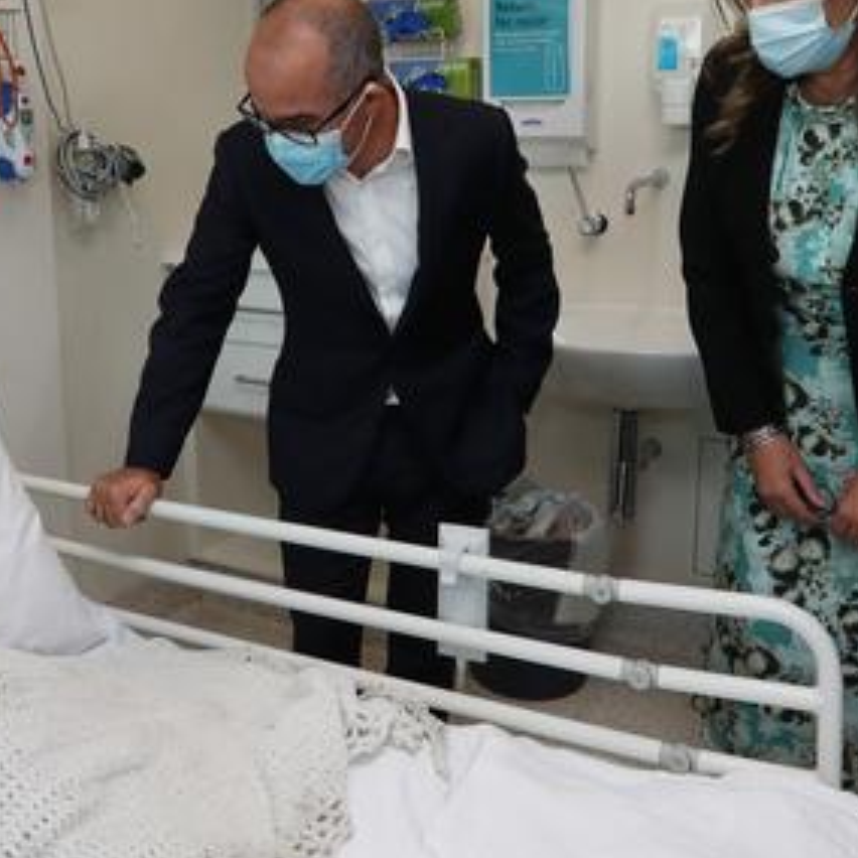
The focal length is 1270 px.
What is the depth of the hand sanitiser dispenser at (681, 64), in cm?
281.6
